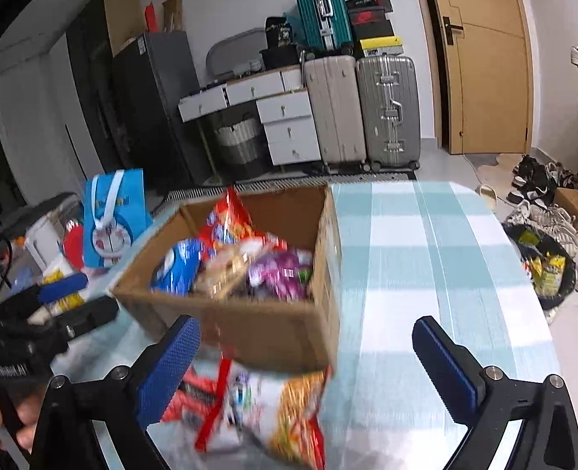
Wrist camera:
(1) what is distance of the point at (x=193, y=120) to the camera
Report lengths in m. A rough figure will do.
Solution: 2.5 meters
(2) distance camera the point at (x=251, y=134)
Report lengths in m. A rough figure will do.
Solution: 2.2 meters
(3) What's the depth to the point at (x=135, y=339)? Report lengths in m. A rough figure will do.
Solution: 0.3 meters
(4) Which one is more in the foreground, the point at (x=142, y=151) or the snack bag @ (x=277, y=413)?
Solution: The snack bag @ (x=277, y=413)
